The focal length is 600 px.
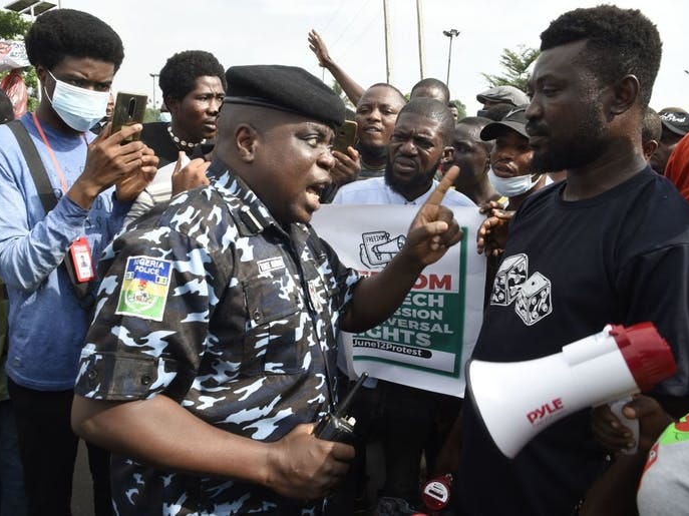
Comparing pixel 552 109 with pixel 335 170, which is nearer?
pixel 552 109

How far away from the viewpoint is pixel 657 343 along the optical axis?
125 cm

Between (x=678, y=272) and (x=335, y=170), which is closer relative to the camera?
(x=678, y=272)

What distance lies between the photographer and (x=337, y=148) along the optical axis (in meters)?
3.52

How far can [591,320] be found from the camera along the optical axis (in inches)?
64.1

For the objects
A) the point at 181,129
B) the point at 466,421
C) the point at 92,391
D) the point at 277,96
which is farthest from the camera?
the point at 181,129

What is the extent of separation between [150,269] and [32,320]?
1.24m

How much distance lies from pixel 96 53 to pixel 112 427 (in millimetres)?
1783

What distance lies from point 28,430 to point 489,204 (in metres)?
2.27

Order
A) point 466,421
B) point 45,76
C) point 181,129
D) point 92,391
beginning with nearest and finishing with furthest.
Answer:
1. point 92,391
2. point 466,421
3. point 45,76
4. point 181,129

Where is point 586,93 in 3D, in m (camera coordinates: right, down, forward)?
(0.72, -0.49, 1.79)

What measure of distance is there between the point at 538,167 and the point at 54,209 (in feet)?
5.64

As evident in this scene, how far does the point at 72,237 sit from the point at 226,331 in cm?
98

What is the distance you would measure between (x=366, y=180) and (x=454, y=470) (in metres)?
1.97

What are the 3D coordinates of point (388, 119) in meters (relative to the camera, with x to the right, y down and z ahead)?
(0.34, -1.08, 4.70)

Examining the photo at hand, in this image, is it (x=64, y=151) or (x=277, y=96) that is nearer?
(x=277, y=96)

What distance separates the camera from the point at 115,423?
4.61 ft

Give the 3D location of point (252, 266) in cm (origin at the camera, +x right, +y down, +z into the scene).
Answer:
(-25, 2, 161)

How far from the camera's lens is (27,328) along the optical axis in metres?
2.38

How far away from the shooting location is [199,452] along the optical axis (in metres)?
1.44

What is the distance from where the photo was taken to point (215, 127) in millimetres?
3532

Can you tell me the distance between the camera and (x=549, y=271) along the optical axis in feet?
5.70

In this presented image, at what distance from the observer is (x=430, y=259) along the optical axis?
6.74 ft
